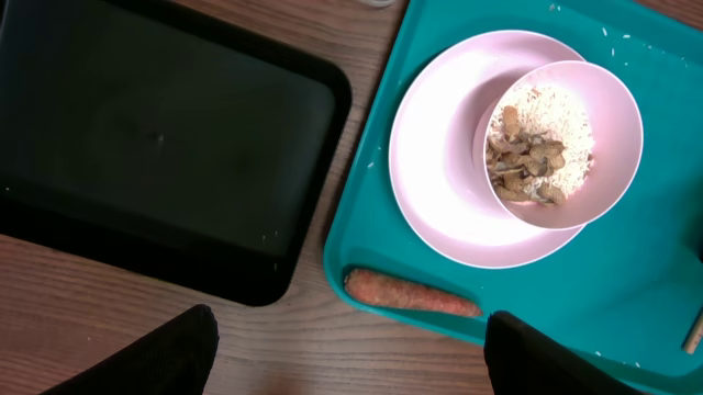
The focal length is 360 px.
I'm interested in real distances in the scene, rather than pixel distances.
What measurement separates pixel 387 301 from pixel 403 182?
0.316 feet

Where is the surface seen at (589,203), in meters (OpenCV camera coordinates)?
(0.179, 0.003, 0.268)

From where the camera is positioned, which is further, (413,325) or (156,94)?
(413,325)

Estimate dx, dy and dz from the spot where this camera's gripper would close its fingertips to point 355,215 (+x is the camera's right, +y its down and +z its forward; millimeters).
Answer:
(3, -20, 205)

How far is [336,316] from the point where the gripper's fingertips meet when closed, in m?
0.234

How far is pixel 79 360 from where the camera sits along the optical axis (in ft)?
1.001

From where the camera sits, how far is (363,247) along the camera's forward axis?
0.306 m

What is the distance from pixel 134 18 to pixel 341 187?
0.199 metres

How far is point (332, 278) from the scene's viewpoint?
295 millimetres

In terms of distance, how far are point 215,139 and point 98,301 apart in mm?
171

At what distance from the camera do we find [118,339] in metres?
0.305

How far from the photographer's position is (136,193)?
11.18 inches

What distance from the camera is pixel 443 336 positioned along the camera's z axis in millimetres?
329

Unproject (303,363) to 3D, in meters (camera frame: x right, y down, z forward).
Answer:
(-0.045, 0.149, 0.323)

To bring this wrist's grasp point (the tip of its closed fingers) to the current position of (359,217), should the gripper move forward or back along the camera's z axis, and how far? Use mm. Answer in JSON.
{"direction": "forward", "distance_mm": 206}

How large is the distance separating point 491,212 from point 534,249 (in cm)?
4.9

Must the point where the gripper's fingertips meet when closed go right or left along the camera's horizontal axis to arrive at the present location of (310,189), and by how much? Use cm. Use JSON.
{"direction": "left", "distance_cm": 3.4}

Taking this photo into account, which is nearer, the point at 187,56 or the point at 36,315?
the point at 187,56

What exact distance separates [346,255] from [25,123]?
0.268 meters

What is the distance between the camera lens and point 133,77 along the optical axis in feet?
0.881

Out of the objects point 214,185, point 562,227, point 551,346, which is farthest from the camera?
point 214,185

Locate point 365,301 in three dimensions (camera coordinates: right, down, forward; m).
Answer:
(0.010, 0.082, 0.289)

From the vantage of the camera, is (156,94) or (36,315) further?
(36,315)

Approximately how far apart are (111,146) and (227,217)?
104 mm

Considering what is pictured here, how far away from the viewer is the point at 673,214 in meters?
0.323

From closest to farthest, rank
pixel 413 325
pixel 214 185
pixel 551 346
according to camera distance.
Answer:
pixel 551 346 < pixel 214 185 < pixel 413 325

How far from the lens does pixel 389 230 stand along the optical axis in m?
0.305
